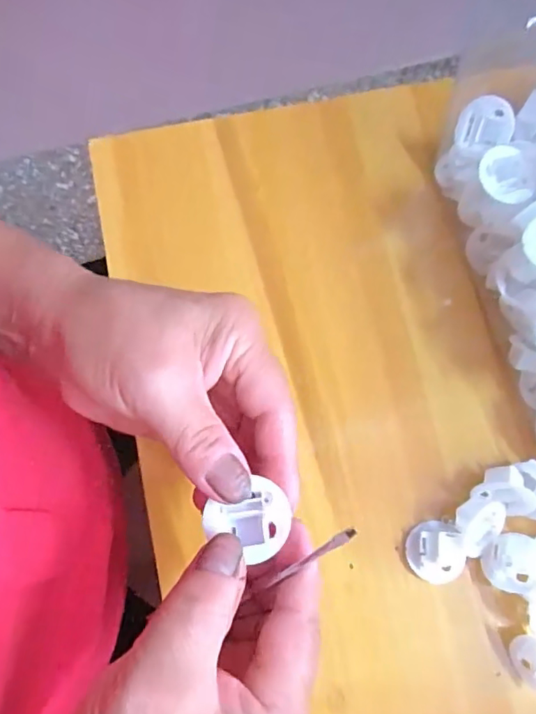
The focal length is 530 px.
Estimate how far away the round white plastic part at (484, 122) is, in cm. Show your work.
Edge pixels: (456, 124), (515, 123)
Physical size: about 3.5 cm
Size in the image = sqrt((515 - 456)^2 + (124 - 123)^2) = 59 px
Distance from the camera = focal length * physical size / size in the image = 530 * 3.5 / 59 = 31.4 cm
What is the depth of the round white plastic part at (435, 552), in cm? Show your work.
Edge pixels: (435, 520), (435, 585)
Physical size: about 3.6 cm
Size in the image = 585 - 520 = 65 px
Distance from the camera = focal length * physical size / size in the image = 530 * 3.6 / 65 = 29.4 cm
